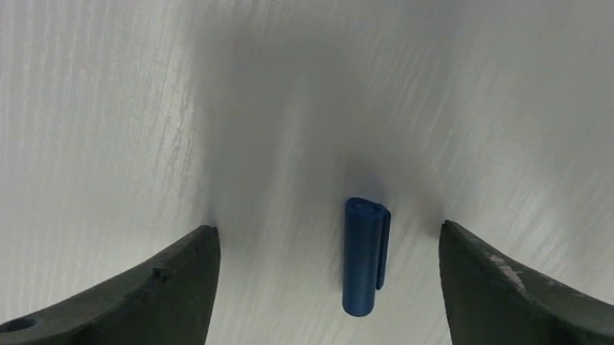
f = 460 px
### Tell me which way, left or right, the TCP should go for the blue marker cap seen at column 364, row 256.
Right

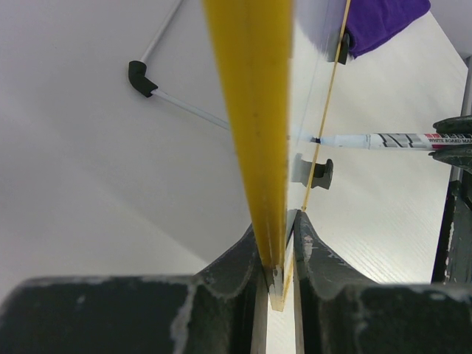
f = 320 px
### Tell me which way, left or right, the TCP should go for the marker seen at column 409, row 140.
Right

